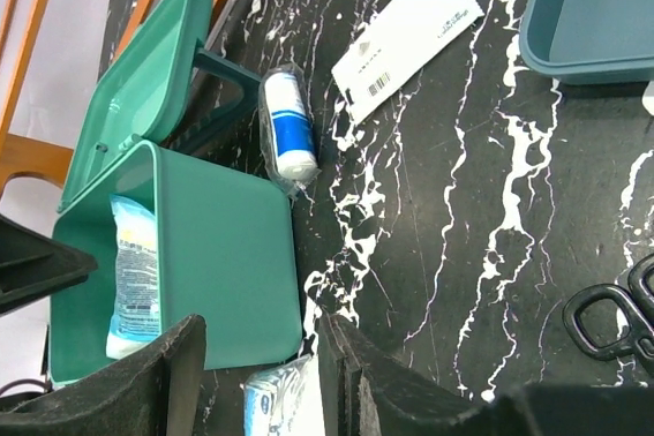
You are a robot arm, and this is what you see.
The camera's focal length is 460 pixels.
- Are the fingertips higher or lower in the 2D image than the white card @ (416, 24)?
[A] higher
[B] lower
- B
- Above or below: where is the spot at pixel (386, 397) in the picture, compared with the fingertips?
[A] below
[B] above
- A
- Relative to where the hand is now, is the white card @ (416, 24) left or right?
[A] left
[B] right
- B
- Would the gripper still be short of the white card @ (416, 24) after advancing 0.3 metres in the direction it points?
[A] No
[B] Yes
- A
